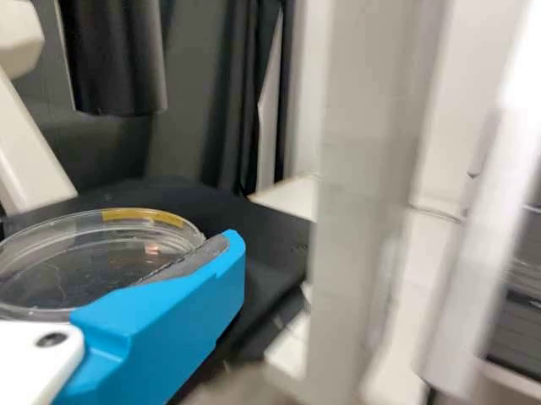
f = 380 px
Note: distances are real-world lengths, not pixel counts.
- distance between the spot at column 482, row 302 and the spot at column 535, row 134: 3 inches
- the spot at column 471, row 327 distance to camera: 7 inches
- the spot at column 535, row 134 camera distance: 6 inches
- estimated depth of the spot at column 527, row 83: 6 inches
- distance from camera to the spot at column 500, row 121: 6 inches
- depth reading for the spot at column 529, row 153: 6 inches
